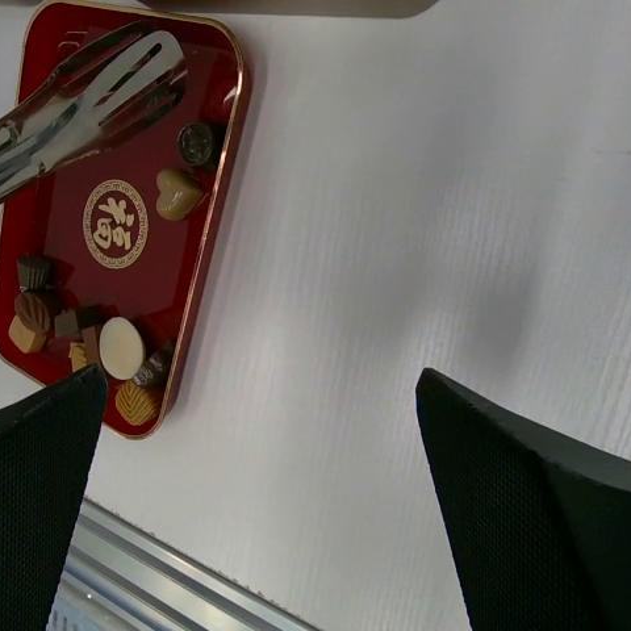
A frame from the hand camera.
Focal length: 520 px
Should a planner that only sees the right half of the picture be able to grasp the gold emblem near (116, 213)? No
To shift the view from the cream heart near (180, 191) toward the chocolate near (34, 268), should the camera pan left or right? Left
In a swap of the cream heart near (180, 191) and the chocolate near (34, 268), is the chocolate near (34, 268)'s trip across the image toward the left or right? Right
Which side of the image has the red tray near (157, 292) in it, right or left? Left
In the camera's view, would moving the gripper a little to the right bring it sideways nearer to the gold emblem near (116, 213)? No
In photo terms, if a rope tied to the red tray near (157, 292) is pulled rightwards, does the red tray near (157, 292) move away from the centre or toward the centre? Toward the centre
